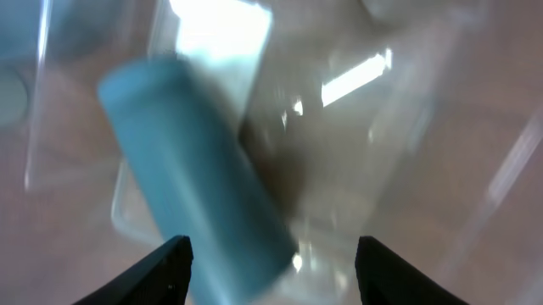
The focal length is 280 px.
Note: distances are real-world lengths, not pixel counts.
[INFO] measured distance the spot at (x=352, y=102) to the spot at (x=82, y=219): 29.9 centimeters
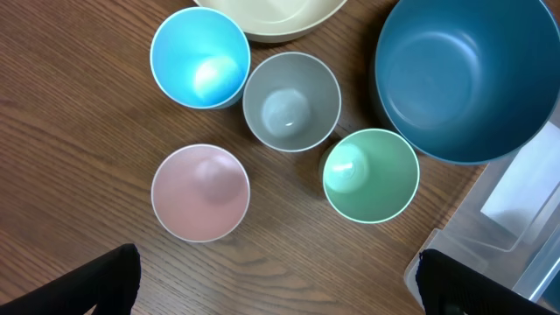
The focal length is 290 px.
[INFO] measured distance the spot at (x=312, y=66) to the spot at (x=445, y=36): 18.0 centimeters
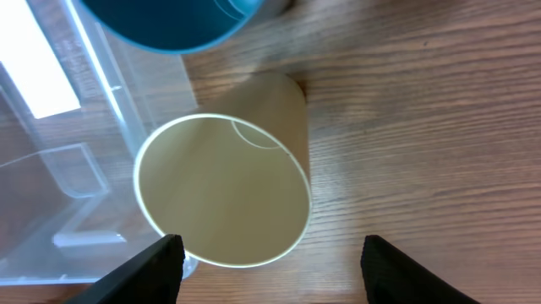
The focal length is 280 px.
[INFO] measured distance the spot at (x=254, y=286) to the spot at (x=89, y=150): 29.8 centimeters
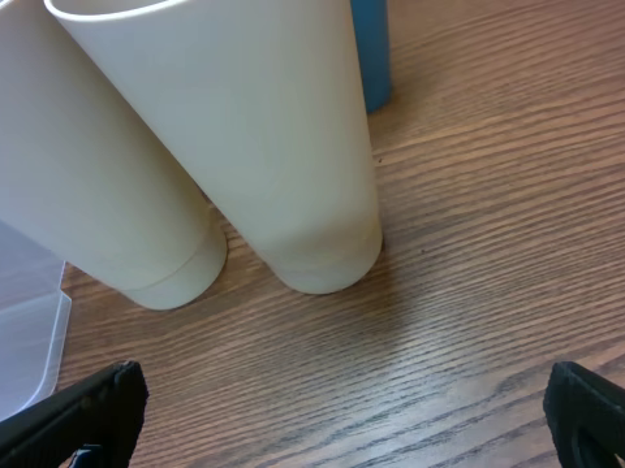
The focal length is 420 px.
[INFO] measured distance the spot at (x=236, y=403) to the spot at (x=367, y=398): 6.6 centimeters
